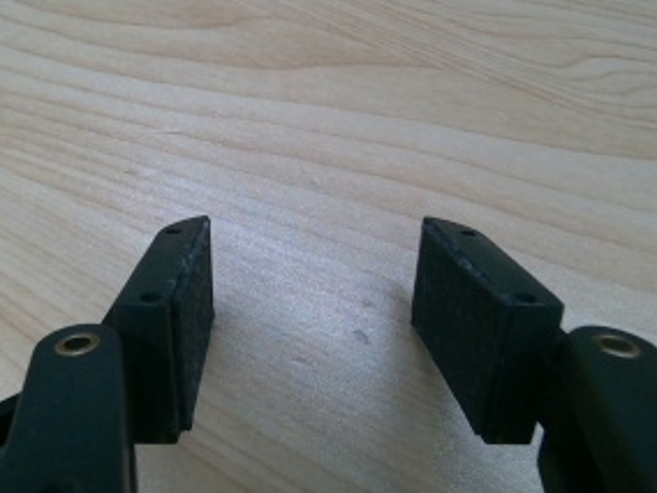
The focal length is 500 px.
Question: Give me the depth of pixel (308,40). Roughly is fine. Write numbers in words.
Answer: Six inches

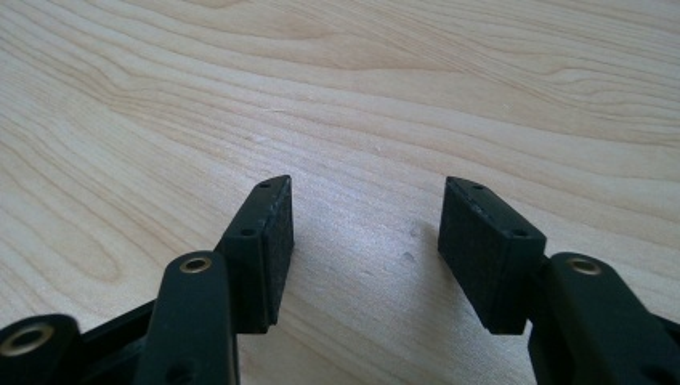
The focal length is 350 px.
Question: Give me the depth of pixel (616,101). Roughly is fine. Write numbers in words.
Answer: Five inches

